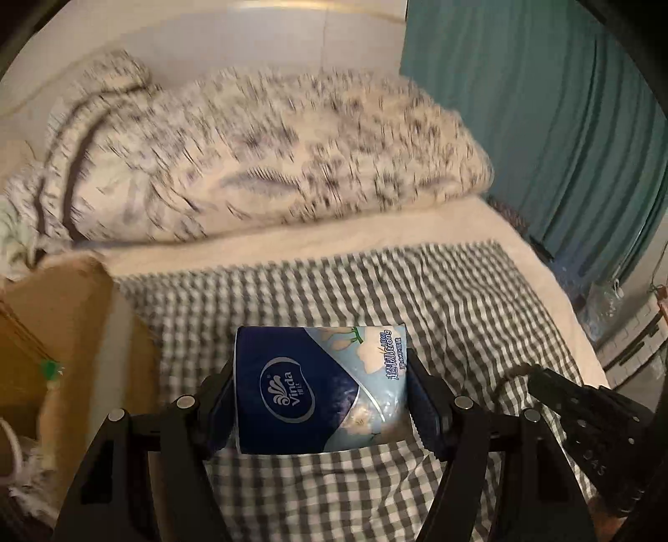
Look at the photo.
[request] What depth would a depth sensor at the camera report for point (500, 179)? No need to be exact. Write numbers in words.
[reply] one hundred thirty-three centimetres
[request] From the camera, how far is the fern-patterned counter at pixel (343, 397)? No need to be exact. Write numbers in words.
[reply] can't see any fern-patterned counter
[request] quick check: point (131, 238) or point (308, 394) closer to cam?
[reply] point (308, 394)
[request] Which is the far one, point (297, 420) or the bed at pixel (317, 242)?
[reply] the bed at pixel (317, 242)
